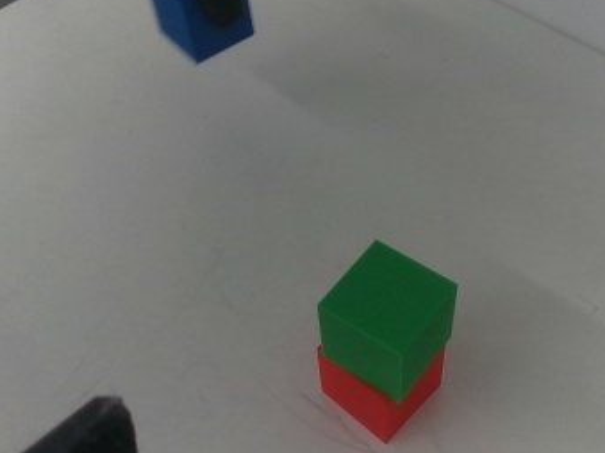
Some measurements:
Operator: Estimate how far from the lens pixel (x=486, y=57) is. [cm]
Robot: roughly 64cm
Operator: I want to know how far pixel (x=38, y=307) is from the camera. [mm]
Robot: roughly 531mm
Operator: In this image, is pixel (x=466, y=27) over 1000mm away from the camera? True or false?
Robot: false
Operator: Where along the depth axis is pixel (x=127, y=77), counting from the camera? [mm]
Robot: roughly 655mm
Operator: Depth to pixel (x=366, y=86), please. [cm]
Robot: roughly 63cm
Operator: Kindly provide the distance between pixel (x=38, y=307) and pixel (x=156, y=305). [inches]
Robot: roughly 3in
